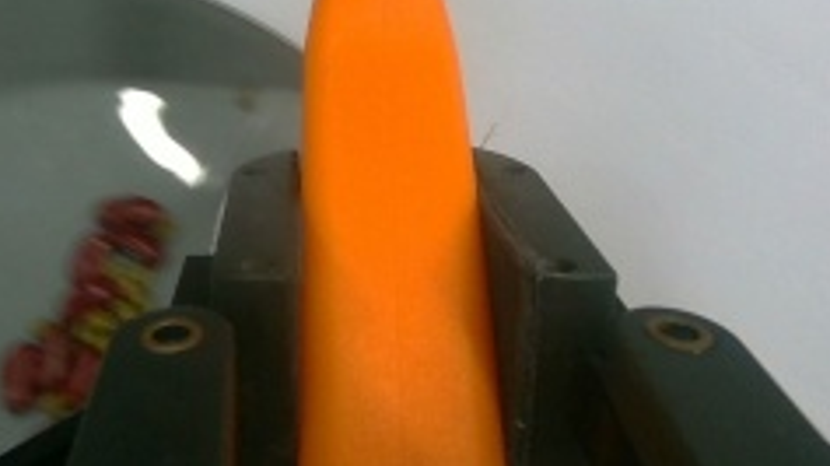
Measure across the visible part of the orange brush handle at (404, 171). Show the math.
True span ≈ 2.1 cm
Endpoints: (302, 171), (471, 171)
Apparent span = 471 - 302 = 169 px
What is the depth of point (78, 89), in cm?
22.7
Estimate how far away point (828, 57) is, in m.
0.232
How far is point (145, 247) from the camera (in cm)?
20.0
